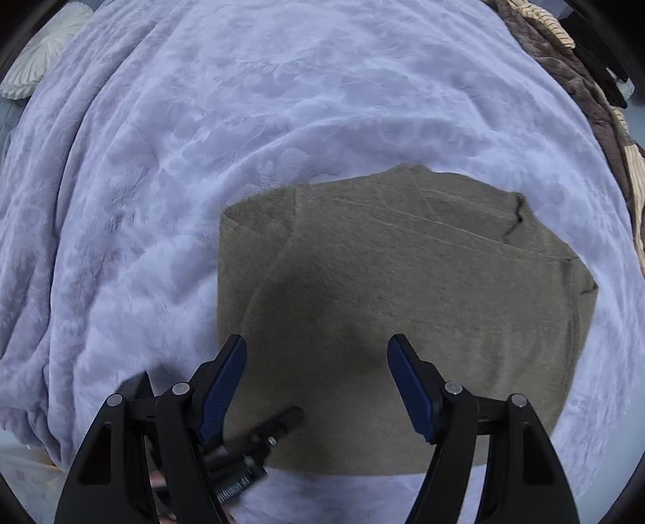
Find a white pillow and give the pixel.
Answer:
(40, 60)

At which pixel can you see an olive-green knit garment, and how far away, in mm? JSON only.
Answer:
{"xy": [404, 290], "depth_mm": 195}

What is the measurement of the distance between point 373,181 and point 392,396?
0.618 ft

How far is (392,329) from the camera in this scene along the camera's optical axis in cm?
19.7

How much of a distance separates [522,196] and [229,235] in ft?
0.945

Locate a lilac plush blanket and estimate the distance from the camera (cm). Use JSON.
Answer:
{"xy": [201, 121], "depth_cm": 21.4}

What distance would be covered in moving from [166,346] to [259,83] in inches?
11.74

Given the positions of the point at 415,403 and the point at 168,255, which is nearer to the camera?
the point at 415,403

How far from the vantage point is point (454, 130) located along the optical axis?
0.184m

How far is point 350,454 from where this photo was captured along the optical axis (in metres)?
0.198

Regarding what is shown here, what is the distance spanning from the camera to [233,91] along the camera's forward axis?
0.211m

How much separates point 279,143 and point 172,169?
12.3cm

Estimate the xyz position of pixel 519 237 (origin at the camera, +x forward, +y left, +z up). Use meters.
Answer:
(0.184, -0.204, 0.038)

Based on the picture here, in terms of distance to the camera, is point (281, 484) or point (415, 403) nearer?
point (415, 403)

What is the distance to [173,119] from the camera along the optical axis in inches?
8.53

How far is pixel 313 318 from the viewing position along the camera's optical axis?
20.0cm

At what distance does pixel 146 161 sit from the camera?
219mm

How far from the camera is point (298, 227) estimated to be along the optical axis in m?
0.205

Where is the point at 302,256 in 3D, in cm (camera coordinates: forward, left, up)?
(20.4, 1.2, 1.5)

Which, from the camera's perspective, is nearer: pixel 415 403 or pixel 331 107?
pixel 415 403
